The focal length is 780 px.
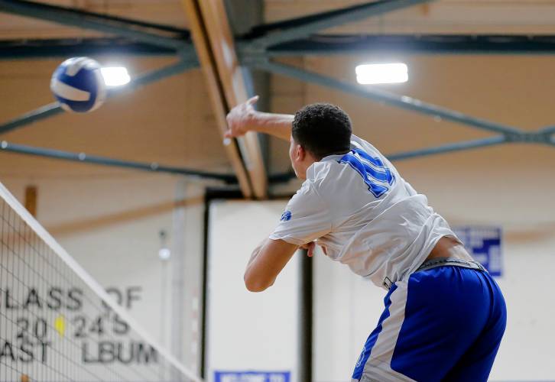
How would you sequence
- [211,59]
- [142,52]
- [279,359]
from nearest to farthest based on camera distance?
1. [211,59]
2. [142,52]
3. [279,359]

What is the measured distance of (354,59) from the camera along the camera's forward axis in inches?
607

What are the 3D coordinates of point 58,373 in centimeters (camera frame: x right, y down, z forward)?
(-394, 328, 1410)

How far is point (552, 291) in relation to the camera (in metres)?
14.6

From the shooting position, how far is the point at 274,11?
14977 millimetres

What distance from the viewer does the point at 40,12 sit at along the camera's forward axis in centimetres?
928

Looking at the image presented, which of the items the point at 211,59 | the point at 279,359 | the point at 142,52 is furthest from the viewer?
the point at 279,359

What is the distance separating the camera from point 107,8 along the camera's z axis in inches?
592

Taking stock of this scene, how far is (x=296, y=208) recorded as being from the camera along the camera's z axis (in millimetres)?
3451

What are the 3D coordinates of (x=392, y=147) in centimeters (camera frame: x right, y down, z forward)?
(222, -85, 1513)

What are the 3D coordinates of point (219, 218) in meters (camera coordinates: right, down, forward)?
(-1.10, 0.51, 14.78)

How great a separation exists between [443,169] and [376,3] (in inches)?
246

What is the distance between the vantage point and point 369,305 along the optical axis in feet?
48.5

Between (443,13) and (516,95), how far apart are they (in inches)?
83.2

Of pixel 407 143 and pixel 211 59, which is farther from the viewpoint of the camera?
pixel 407 143

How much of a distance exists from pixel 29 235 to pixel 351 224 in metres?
12.8

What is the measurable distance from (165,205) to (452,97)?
235 inches

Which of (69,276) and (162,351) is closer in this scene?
(162,351)

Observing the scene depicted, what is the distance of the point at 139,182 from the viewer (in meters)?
15.6

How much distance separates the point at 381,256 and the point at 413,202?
295 millimetres

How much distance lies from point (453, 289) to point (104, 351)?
12.5 metres

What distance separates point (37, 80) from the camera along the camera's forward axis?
15766mm
